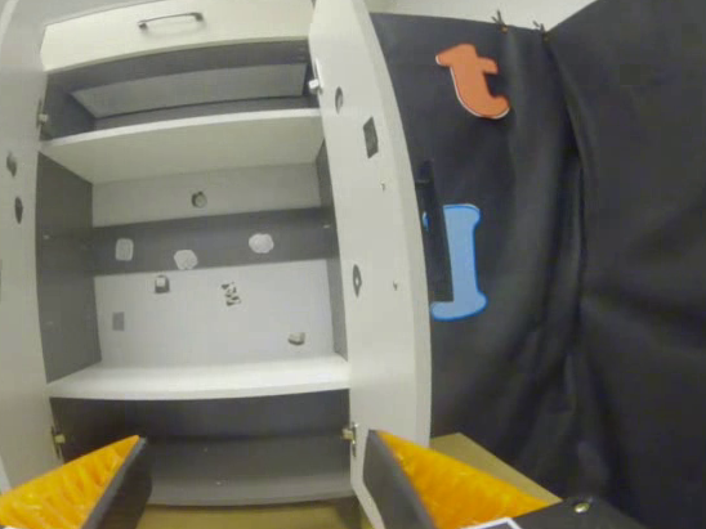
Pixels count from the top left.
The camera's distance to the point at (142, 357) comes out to 30.5 in.
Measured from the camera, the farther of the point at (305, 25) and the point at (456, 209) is the point at (456, 209).
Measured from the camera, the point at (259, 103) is 33.0 in away.
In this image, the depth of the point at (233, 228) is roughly 32.8 in.
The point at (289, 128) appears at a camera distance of 25.5 in.
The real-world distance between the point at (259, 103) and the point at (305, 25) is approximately 11.1 in.
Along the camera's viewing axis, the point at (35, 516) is 2.6 in out.
